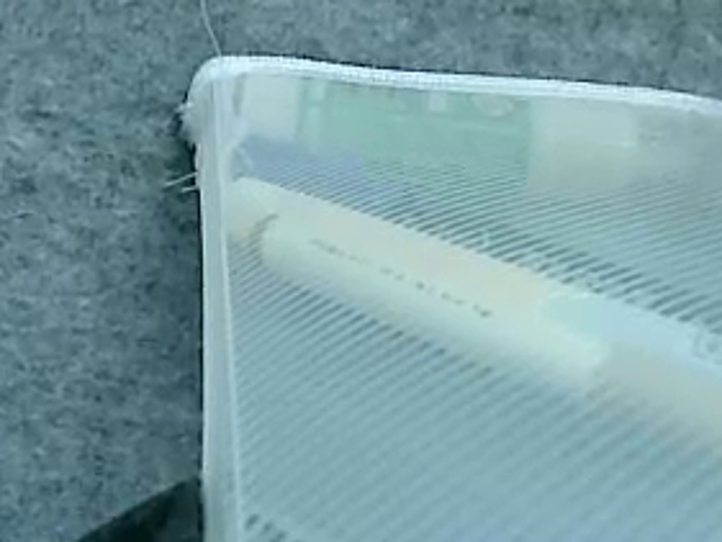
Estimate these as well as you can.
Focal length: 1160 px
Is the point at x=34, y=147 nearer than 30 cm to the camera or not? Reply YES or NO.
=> YES
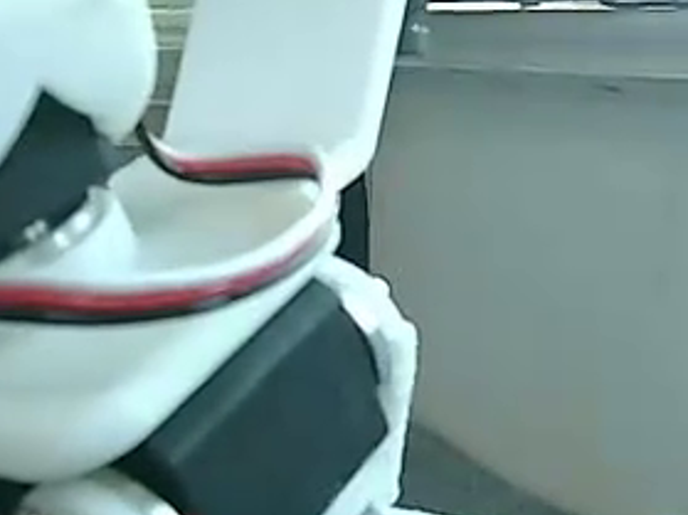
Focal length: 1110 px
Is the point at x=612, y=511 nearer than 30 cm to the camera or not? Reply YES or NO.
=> NO
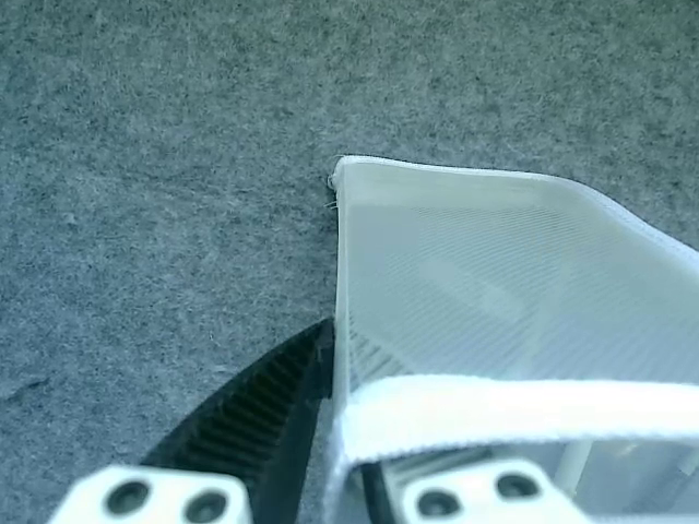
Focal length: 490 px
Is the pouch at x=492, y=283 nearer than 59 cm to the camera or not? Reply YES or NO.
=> YES
